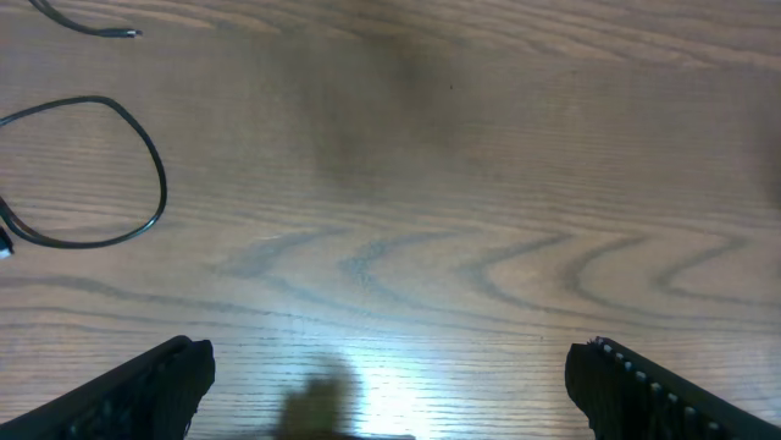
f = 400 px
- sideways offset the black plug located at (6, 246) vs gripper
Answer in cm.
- 32.4 centimetres left, more or less.
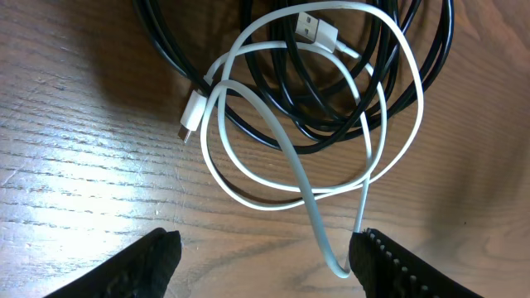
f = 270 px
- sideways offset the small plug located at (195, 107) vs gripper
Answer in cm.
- 3.0 centimetres left, more or less.
